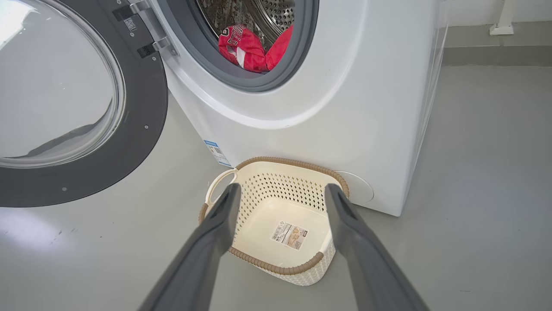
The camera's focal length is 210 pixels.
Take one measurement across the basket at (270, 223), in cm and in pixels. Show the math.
True span: about 22.5 cm
Edges: (255, 265), (293, 160)
Span in the image = sqrt((293 - 255)^2 + (265 - 160)^2) = 112 px
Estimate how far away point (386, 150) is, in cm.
32.7
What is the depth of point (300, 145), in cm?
43.3
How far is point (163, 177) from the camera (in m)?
0.827
